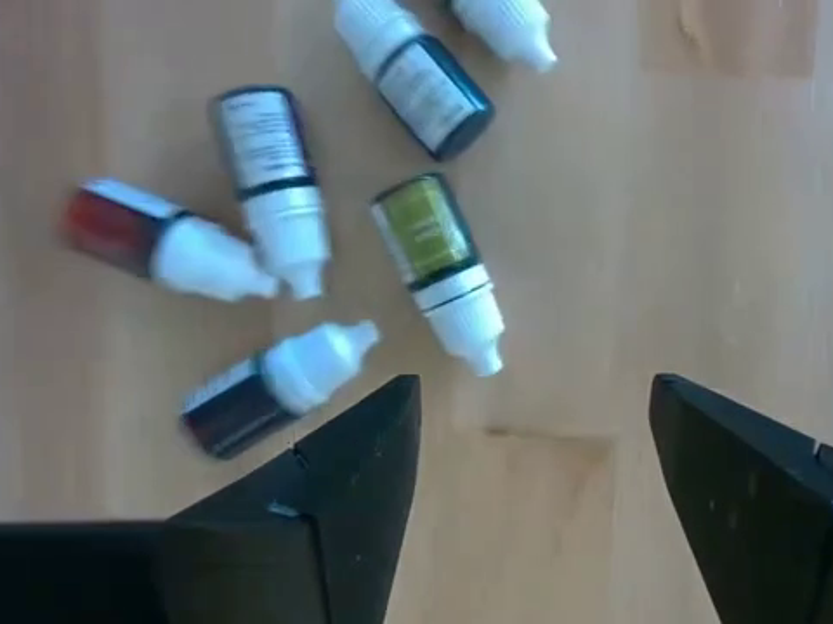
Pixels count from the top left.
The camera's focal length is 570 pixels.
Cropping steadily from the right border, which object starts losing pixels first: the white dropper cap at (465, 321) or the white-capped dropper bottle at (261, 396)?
the white dropper cap

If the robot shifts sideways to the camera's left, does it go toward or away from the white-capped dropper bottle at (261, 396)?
toward

